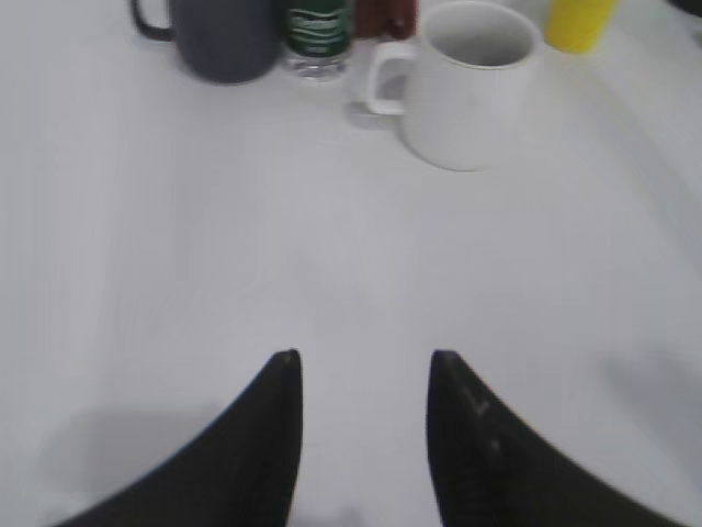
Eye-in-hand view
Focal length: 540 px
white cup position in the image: [467, 82]
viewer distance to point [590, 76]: 478mm.
